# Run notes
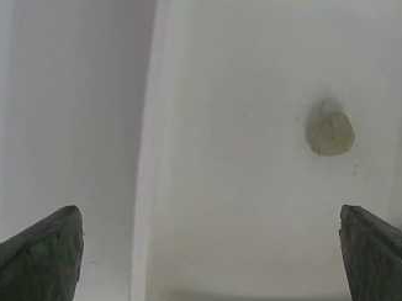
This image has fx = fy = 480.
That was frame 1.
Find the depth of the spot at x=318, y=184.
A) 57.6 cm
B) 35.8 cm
B
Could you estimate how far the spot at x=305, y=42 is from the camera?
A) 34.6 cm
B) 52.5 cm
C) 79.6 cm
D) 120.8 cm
A
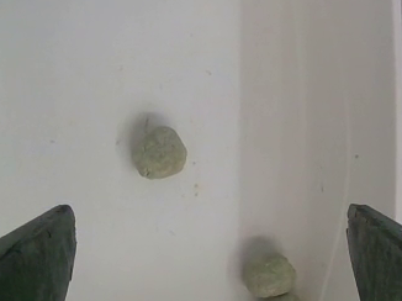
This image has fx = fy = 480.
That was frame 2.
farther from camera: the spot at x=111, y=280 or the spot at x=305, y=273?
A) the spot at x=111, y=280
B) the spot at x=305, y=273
B
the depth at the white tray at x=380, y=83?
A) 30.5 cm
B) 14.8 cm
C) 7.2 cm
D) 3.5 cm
A
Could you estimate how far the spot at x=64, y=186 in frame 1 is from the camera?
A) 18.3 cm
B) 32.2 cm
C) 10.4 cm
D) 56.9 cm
B
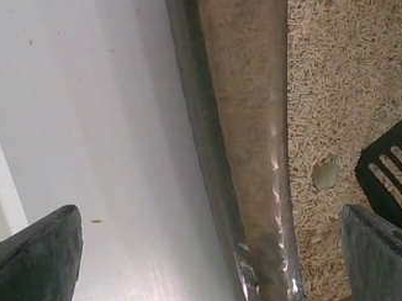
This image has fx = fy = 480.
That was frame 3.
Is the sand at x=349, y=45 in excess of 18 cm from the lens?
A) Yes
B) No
A
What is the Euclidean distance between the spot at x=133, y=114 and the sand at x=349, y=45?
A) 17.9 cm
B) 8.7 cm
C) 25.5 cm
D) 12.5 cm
A
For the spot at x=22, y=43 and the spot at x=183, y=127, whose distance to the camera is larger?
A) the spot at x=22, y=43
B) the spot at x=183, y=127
B
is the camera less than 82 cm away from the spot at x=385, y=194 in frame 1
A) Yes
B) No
A
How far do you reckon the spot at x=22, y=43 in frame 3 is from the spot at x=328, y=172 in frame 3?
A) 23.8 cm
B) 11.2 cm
A
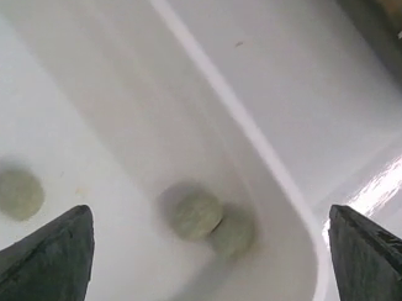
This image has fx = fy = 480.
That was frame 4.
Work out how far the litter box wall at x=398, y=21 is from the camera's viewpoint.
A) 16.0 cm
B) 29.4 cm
B
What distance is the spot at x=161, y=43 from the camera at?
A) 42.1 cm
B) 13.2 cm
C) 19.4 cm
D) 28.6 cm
D
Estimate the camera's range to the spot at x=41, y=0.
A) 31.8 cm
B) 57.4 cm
A
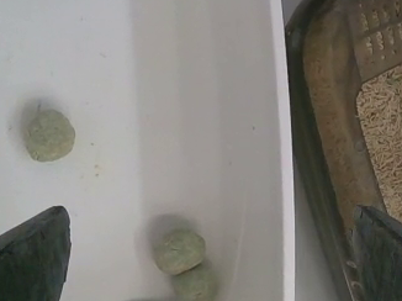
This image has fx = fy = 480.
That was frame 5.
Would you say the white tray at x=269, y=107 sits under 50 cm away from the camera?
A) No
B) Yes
B
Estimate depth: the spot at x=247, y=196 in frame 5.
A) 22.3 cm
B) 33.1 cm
B
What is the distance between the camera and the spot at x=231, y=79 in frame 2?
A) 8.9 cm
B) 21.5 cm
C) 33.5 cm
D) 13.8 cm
C
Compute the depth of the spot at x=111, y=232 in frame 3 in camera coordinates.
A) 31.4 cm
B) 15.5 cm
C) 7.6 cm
A
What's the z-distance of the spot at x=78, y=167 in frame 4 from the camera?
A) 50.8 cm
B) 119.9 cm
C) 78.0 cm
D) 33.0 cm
D
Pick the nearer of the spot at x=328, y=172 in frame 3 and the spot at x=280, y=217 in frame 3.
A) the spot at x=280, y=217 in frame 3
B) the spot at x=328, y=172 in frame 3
A
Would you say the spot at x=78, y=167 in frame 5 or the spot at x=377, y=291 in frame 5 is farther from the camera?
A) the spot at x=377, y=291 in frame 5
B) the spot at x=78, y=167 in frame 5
B
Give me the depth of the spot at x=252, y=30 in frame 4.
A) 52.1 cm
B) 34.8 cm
B
